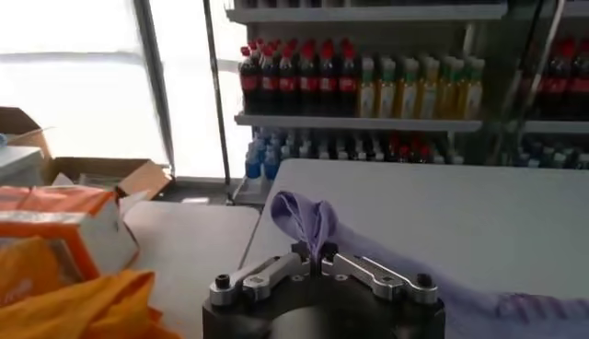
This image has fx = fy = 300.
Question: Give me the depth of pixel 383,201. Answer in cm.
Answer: The depth is 50.0 centimetres.

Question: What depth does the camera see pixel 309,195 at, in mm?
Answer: Its depth is about 516 millimetres.

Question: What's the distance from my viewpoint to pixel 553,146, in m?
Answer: Roughly 1.171 metres.

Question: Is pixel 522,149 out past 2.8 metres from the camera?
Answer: No

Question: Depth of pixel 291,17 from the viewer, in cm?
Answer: Pixel 291,17 sits about 99.2 centimetres away.

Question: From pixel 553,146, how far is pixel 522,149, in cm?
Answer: Approximately 10.7 centimetres.

